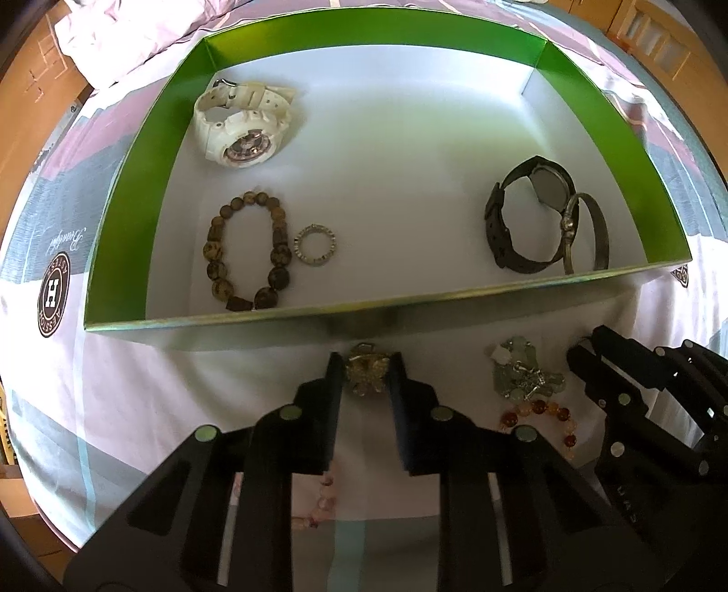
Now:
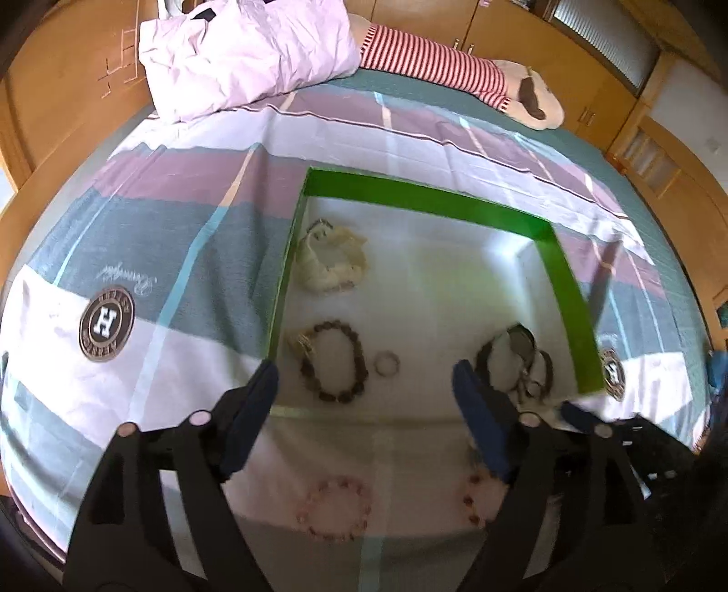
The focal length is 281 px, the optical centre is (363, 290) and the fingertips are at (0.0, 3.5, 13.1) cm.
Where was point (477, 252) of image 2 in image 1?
[460, 90]
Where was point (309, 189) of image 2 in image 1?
[213, 62]
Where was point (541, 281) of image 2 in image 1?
[562, 117]
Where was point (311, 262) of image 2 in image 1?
[199, 125]
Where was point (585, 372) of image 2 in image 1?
[657, 230]
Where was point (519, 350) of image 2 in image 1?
[550, 199]
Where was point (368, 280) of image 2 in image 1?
[300, 135]
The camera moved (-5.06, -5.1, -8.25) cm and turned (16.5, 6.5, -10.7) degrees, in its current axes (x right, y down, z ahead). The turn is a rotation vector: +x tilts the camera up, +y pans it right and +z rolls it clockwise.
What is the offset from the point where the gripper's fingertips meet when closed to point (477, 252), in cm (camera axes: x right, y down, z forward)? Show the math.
Match in image 1: (460, 90)
Lens distortion: too large to triangulate
Depth ≈ 31.5 cm
Right of the camera ≈ 13.7 cm
Down from the camera ≈ -4.5 cm
From the fingertips = (right, down, depth) - fingertips = (13.7, -4.5, 31.5) - (0.0, 3.5, 13.1) = (13.7, -8.0, 18.4) cm
Between the fingers? no
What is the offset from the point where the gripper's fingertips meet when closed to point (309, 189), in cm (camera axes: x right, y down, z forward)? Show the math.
Match in image 1: (213, 62)
Lens distortion: too large to triangulate
Depth ≈ 24.1 cm
Right of the camera ≈ -5.0 cm
Down from the camera ≈ -9.1 cm
From the fingertips = (right, down, depth) - fingertips = (-5.0, -9.1, 24.1) - (0.0, 3.5, 13.1) = (-5.0, -12.6, 11.0) cm
Between the fingers? no
